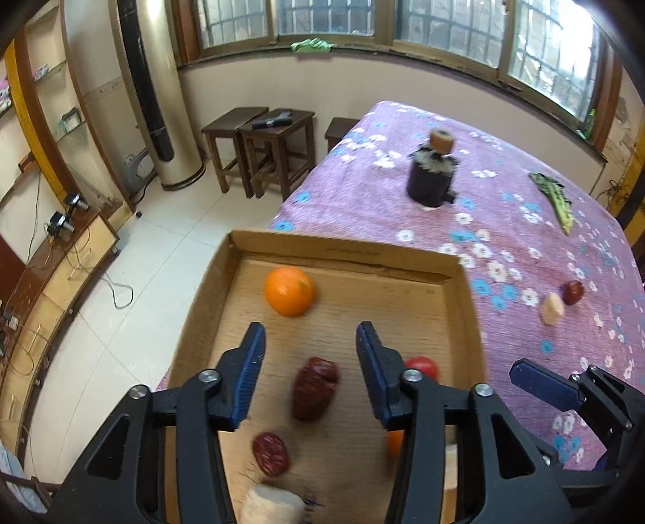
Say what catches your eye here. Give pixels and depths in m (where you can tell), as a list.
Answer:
- red tomato [421, 367]
- green vegetable [554, 199]
- orange [289, 291]: 0.171 m
- cork-like knob [441, 142]: 0.233 m
- cardboard box [343, 248]: 0.198 m
- tall floor-standing air conditioner [157, 96]: 1.054 m

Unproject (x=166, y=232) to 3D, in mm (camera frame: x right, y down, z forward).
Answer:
(-893, -199, 1357)

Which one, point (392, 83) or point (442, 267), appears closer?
point (442, 267)

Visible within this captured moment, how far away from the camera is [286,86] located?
1.145 meters

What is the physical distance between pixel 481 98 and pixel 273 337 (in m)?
1.318

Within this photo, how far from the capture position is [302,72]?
3.436ft

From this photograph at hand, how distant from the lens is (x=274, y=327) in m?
0.185

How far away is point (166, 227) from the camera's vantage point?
1.381m

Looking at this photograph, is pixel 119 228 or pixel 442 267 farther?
pixel 119 228

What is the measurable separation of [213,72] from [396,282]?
5.771 ft

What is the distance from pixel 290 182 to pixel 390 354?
139.1cm

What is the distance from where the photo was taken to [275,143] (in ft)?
3.570

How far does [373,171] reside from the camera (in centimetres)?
31.8

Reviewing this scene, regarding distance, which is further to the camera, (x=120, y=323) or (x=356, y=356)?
(x=120, y=323)

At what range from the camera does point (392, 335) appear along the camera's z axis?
0.184 meters

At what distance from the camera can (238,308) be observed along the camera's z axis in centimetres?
19.2

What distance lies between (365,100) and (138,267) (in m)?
1.553

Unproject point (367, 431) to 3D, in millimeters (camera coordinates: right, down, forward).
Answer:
(39, 115, 139)
